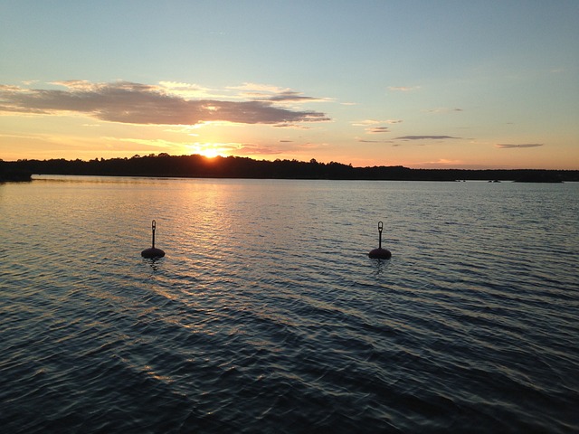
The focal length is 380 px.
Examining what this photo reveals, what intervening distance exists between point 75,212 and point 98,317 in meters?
57.1

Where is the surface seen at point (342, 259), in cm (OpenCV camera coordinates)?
(491, 391, 3512)

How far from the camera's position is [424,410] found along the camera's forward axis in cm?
1175

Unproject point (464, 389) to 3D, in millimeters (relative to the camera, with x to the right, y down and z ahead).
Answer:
(6006, 5913, 12977)

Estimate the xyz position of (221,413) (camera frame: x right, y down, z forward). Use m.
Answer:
(-2.08, 5.99, 11.51)

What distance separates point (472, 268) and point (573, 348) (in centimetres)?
1504

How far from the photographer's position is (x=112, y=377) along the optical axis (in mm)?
13531

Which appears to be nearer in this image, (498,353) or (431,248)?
(498,353)

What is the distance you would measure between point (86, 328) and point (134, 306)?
3.52 metres

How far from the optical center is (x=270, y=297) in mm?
23594

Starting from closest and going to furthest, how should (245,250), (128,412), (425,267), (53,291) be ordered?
(128,412) → (53,291) → (425,267) → (245,250)

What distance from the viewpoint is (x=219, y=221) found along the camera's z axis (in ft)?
213

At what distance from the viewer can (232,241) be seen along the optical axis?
4444 centimetres

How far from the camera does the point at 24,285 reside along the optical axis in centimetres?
2428

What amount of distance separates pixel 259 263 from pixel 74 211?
177 feet

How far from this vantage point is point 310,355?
15.5m

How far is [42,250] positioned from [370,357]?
1299 inches

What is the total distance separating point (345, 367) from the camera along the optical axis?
47.6 ft

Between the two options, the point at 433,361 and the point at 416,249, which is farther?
the point at 416,249

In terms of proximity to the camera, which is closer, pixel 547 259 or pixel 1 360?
pixel 1 360

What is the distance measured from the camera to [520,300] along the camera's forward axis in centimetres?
2272

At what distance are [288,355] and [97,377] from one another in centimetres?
709

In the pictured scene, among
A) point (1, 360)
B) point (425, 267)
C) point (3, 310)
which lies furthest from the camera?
point (425, 267)
